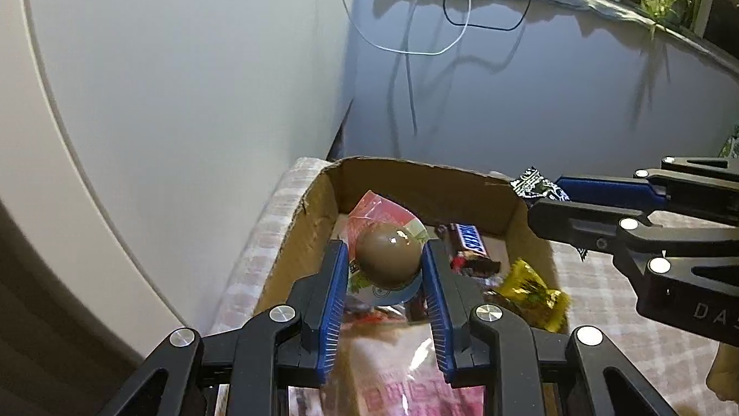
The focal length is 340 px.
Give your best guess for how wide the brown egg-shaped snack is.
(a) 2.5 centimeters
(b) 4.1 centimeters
(a)
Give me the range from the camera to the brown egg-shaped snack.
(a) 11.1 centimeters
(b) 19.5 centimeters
(a)
